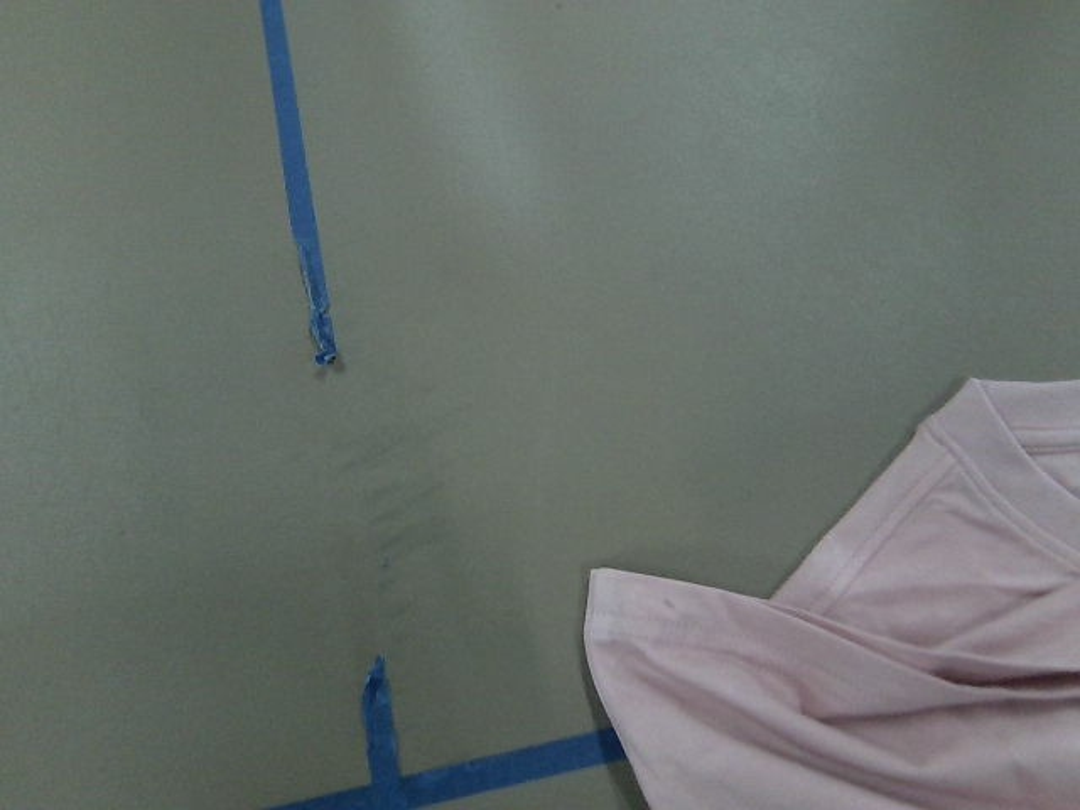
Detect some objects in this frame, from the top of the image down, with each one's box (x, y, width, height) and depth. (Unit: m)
1. blue tape: [260, 0, 78, 366]; 0.310 m
2. pink shirt: [586, 380, 494, 430]; 0.241 m
3. blue tape: [275, 656, 351, 154]; 0.249 m

